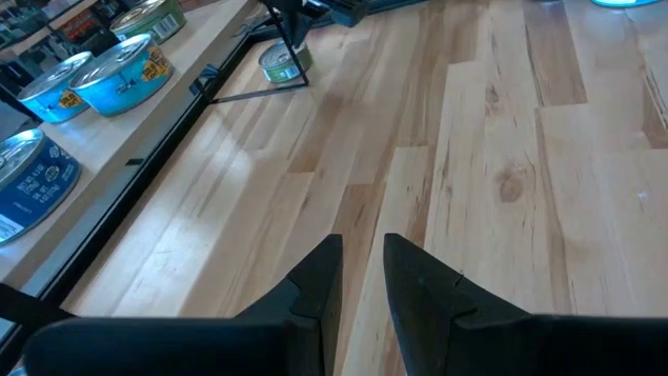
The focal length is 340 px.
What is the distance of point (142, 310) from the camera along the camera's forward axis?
34.5 cm

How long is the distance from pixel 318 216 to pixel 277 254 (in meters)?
0.05

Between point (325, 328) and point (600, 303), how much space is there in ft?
0.75

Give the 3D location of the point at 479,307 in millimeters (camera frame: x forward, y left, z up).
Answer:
(61, -26, -22)

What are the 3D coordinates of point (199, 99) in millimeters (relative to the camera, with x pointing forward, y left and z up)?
(600, 237, 155)

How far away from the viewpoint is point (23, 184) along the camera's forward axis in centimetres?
21.5

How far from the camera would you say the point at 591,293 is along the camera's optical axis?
0.699 feet

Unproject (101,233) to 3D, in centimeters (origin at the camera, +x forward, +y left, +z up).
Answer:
(44.4, 30.5, -5.9)

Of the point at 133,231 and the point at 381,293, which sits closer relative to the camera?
the point at 381,293

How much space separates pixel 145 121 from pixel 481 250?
0.29 meters

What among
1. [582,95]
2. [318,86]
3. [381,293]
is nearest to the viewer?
[381,293]

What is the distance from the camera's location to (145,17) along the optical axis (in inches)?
15.60

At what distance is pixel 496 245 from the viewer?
0.839ft

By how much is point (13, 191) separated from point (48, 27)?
3.67m

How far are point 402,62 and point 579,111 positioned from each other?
23.0 centimetres

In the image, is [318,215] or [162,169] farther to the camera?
[162,169]

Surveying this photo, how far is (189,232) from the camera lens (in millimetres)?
398

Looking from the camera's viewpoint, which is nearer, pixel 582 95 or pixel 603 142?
pixel 603 142

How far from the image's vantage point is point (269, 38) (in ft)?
2.32

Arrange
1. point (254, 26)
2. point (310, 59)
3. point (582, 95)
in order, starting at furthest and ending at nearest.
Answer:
point (254, 26) > point (310, 59) > point (582, 95)

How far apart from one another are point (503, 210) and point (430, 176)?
0.07 metres

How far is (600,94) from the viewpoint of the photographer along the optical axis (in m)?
0.31

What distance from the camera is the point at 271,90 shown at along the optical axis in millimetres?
554
